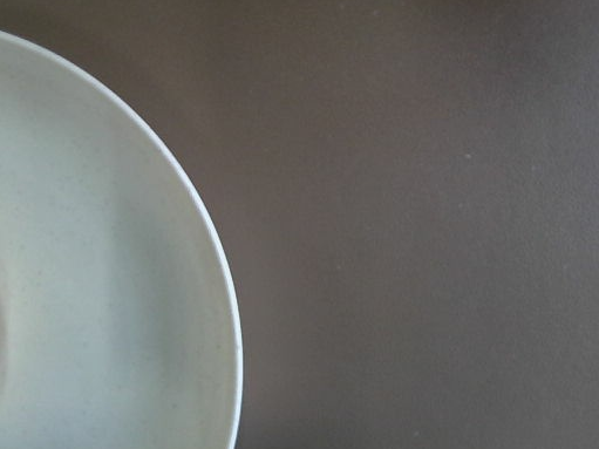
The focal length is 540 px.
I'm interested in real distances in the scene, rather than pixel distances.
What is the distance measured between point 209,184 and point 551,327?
12.0cm

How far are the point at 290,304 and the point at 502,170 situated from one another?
0.081 metres

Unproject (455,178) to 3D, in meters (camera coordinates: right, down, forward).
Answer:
(0.050, -0.015, 0.172)

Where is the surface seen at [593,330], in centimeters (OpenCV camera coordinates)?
(9.4, 3.4, 17.1)

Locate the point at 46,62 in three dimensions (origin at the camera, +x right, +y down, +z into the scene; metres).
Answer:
(-0.080, -0.051, 0.172)

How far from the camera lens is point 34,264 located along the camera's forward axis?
18.7 cm

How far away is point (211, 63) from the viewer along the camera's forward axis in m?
0.178

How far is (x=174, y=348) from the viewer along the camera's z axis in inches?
6.99

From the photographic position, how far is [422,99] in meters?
0.172

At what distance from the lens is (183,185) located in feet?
0.559

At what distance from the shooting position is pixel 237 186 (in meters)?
0.179

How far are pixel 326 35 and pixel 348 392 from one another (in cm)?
11.6

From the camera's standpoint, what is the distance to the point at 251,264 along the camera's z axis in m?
0.180

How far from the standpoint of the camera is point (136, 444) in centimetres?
17.9

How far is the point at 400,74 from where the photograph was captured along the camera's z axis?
172 millimetres

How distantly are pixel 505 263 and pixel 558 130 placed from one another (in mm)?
45

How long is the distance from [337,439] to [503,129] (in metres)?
0.114

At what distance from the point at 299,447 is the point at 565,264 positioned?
10.4cm
